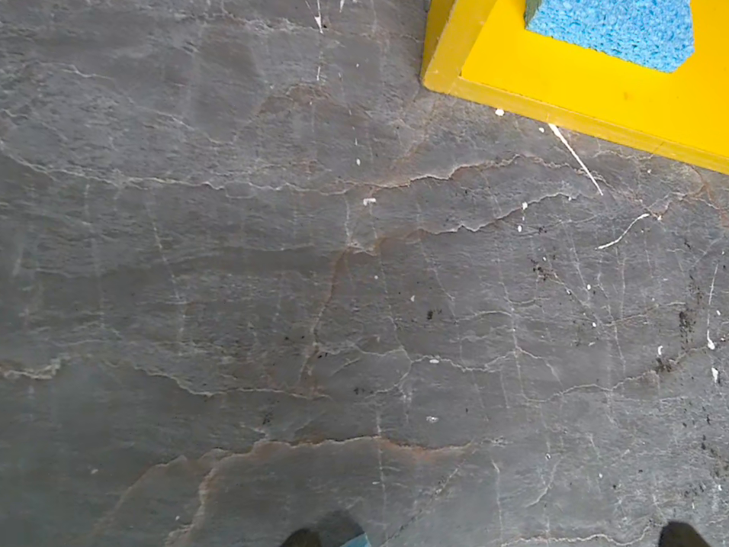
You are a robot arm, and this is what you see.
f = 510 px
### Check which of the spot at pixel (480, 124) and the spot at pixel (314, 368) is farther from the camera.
Between the spot at pixel (480, 124) and the spot at pixel (314, 368), the object deeper in the scene is the spot at pixel (480, 124).

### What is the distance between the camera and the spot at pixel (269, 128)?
Along the camera's viewing axis, the spot at pixel (269, 128) is 193 mm out.

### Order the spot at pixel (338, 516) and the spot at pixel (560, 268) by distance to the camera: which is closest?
Of the spot at pixel (560, 268) and the spot at pixel (338, 516), the one nearer the lens is the spot at pixel (338, 516).

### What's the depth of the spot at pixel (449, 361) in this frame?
The spot at pixel (449, 361) lies at roughly 182 mm from the camera.

